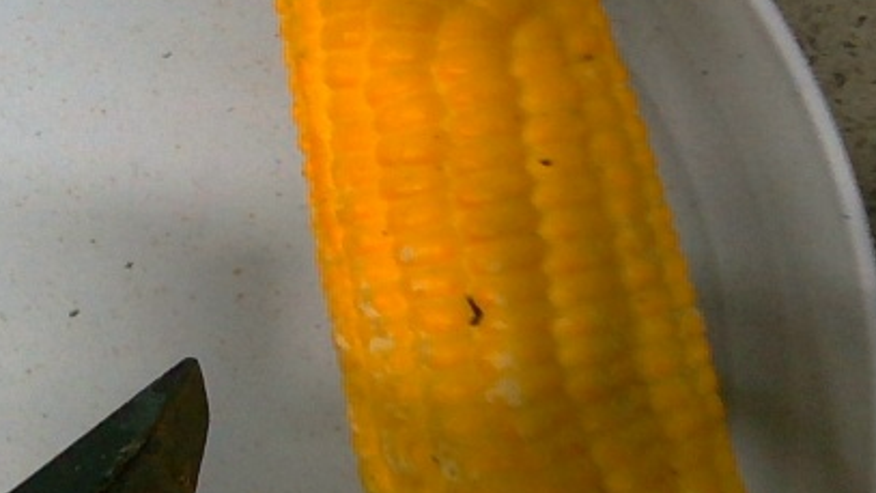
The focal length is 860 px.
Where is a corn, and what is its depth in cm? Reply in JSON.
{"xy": [552, 481], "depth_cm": 9.2}
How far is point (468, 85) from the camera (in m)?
0.095
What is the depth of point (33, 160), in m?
0.134
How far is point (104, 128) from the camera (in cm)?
13.5
